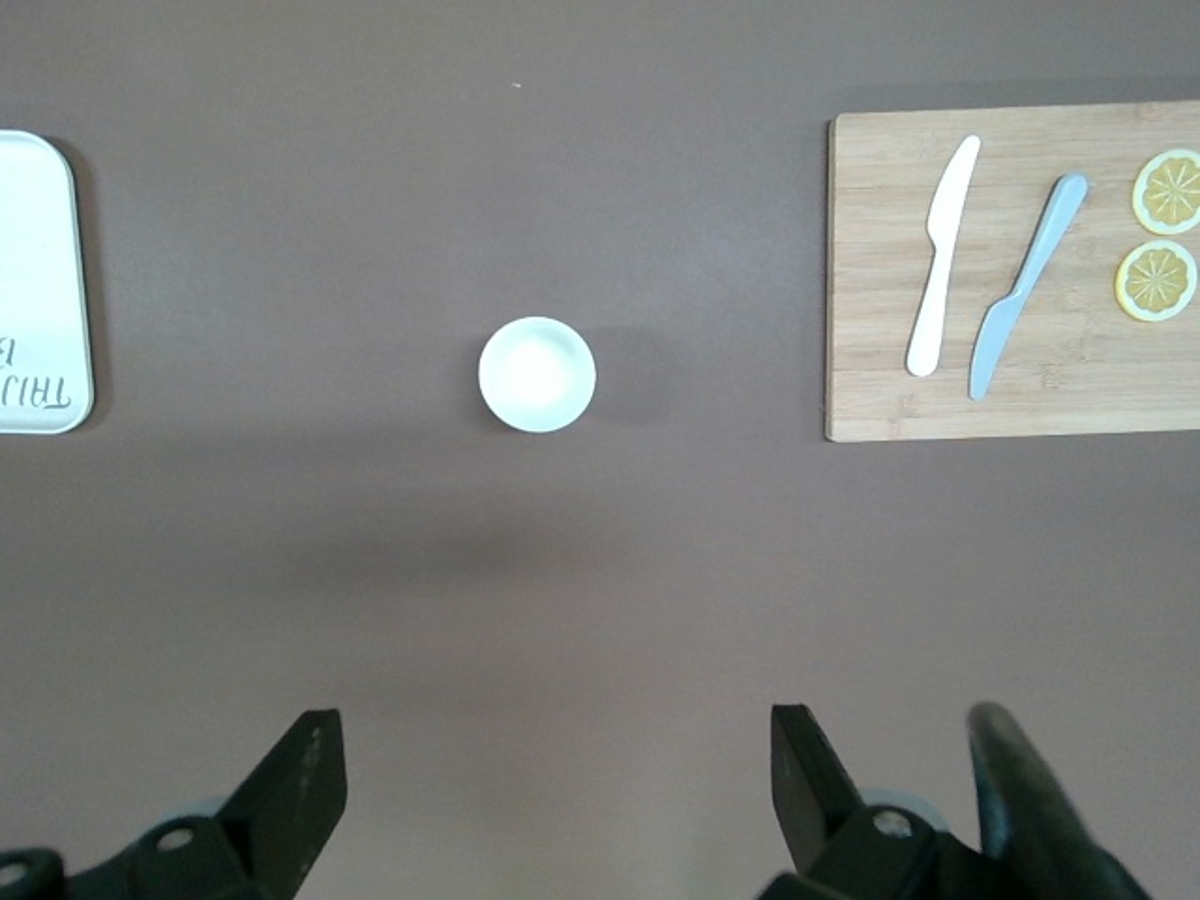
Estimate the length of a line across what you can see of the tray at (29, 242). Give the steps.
Actual size ≈ 21.7 cm
Edge pixels: (48, 139), (48, 434)
Size in pixels = 434 − 139 = 295 px
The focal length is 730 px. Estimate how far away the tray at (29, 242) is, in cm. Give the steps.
Distance from the camera = focal length × actual size / size in pixels = 730 × 21.7 / 295 = 53.7 cm
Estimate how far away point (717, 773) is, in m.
0.612
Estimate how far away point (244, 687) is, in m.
0.598
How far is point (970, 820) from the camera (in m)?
0.623
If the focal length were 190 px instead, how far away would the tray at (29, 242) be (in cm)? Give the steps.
Distance from the camera = focal length × actual size / size in pixels = 190 × 21.7 / 295 = 14.0 cm
